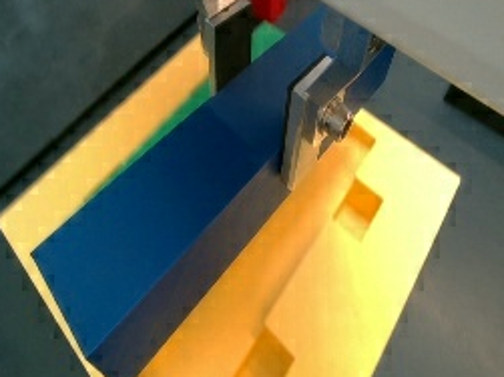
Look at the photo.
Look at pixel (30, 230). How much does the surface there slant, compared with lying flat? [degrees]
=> approximately 1°
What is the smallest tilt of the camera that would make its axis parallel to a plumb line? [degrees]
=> approximately 35°
